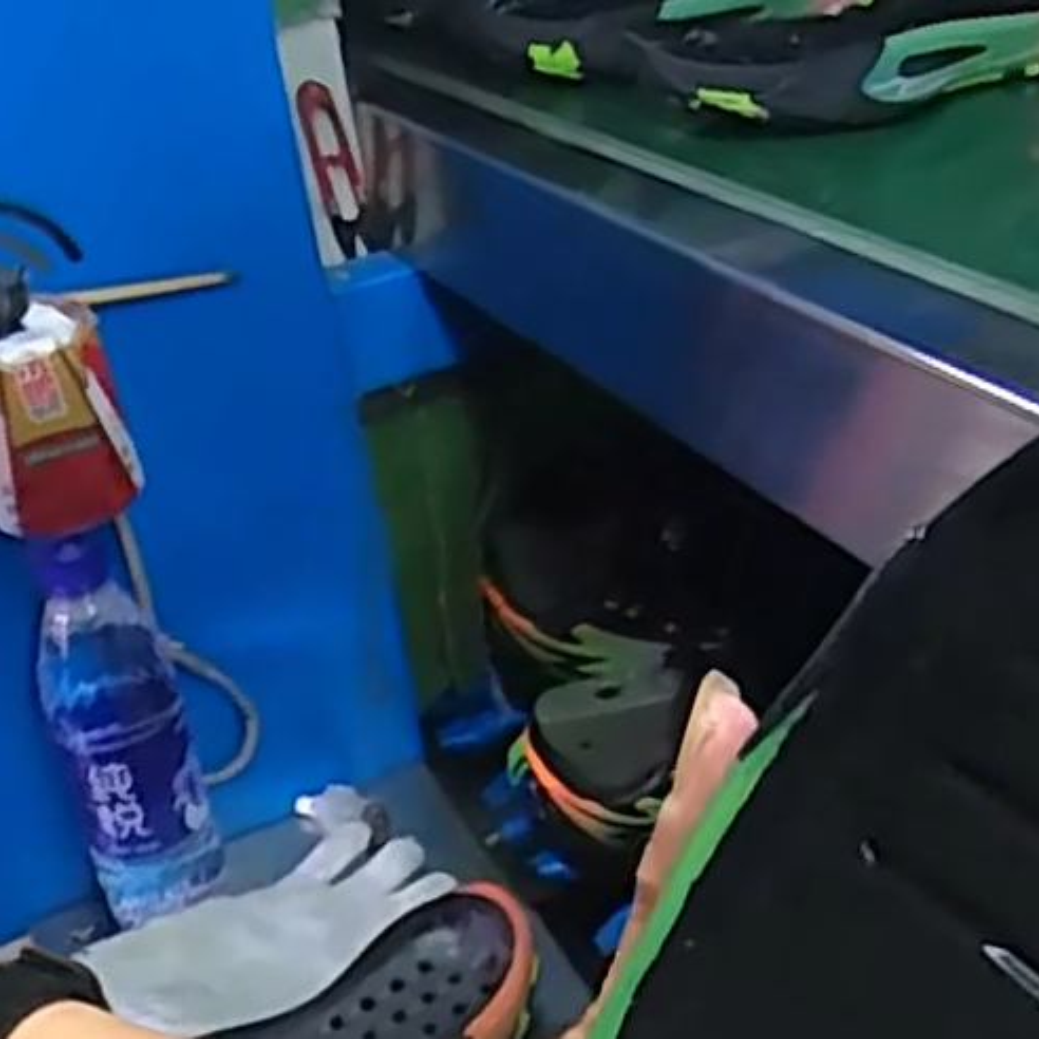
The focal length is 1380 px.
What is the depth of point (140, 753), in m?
0.668
